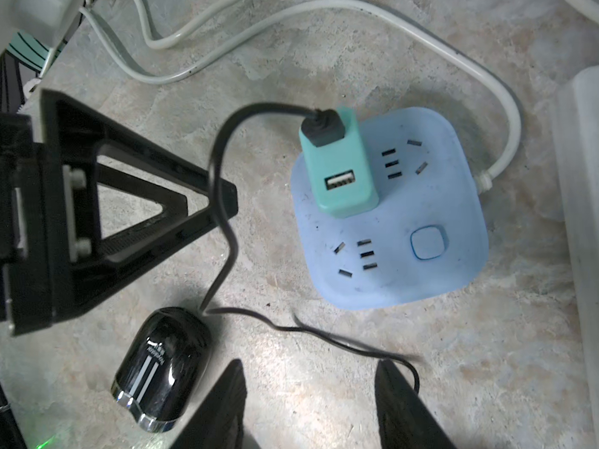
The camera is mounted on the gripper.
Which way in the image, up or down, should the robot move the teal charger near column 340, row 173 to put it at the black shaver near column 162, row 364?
Down.
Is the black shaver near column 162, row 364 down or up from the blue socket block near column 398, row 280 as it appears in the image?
Down.
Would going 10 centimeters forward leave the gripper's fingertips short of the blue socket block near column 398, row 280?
No.
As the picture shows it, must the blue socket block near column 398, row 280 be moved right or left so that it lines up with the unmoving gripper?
Left.
